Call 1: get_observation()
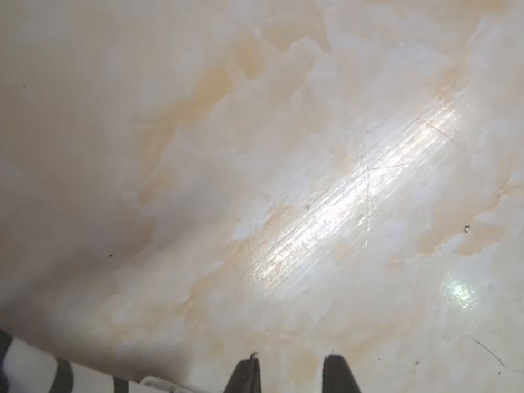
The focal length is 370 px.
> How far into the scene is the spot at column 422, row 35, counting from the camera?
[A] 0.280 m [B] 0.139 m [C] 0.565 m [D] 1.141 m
[B]
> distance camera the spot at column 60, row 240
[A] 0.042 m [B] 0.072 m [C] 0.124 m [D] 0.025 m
[C]
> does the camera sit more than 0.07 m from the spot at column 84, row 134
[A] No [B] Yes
[B]
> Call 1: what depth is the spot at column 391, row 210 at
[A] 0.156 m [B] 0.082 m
[A]
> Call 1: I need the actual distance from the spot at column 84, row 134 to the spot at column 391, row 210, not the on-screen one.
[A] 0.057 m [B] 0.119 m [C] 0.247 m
[B]
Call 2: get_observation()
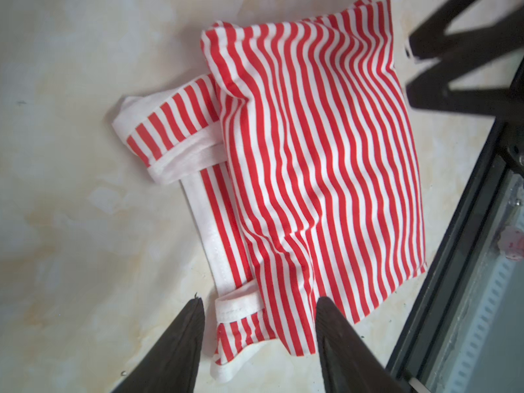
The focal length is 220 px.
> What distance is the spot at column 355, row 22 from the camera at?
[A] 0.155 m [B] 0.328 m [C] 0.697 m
[A]
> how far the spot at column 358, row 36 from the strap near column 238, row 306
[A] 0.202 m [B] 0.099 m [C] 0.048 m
[A]
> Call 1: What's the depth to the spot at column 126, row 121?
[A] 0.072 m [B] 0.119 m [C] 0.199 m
[B]
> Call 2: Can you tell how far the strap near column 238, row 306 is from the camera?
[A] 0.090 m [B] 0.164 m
[B]
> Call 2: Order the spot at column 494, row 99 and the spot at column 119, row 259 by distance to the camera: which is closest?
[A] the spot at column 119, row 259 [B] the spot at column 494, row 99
[B]
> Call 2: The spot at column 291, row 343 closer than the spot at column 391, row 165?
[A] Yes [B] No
[A]
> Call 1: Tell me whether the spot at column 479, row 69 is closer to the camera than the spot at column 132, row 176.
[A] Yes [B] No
[B]
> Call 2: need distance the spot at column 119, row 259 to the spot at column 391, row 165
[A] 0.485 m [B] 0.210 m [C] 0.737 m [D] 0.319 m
[B]
